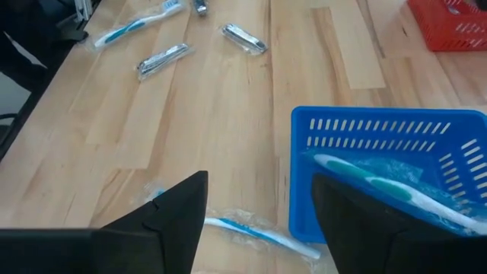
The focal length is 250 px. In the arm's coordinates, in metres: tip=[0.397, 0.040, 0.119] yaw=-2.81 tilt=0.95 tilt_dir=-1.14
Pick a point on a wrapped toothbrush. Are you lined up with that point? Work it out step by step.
Wrapped toothbrush: pixel (251, 227)
Going straight down, the gripper lands at: (272, 239)
Offset right in the image ≈ -0.018 m
Offset up in the image ≈ 0.012 m
Image right, in the arm's axes = (cos(yaw), sin(yaw)) = (cos(-2.81), sin(-2.81)) = (-0.946, -0.326)
Image up, in the arm's axes = (-sin(yaw), cos(yaw)) = (0.326, -0.946)
Move = offset right · image right + offset up · image up = -0.018 · (-0.946, -0.326) + 0.012 · (0.326, -0.946) = (0.021, -0.005) m
Target = tip + move = (0.397, 0.040) + (0.021, -0.005) = (0.418, 0.035) m
Length of the move = √(0.021² + (-0.005)²) = 0.022 m
Lined up (within 0.02 m)? 0.022 ≥ 0.02, so no
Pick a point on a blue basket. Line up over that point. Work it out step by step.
Blue basket: pixel (380, 125)
Going straight down, the gripper lands at: (272, 239)
Offset right in the image ≈ 0.103 m
Offset up in the image ≈ 0.088 m
Image right, in the arm's axes = (cos(yaw), sin(yaw)) = (cos(-2.81), sin(-2.81)) = (-0.946, -0.326)
Image up, in the arm's axes = (-sin(yaw), cos(yaw)) = (0.326, -0.946)
Move = offset right · image right + offset up · image up = 0.103 · (-0.946, -0.326) + 0.088 · (0.326, -0.946) = (-0.069, -0.117) m
Target = tip + move = (0.397, 0.040) + (-0.069, -0.117) = (0.328, -0.077) m
Length of the move = √((-0.069)² + (-0.117)²) = 0.136 m
Lined up already (within 0.02 m)? 0.136 ≥ 0.02, so no
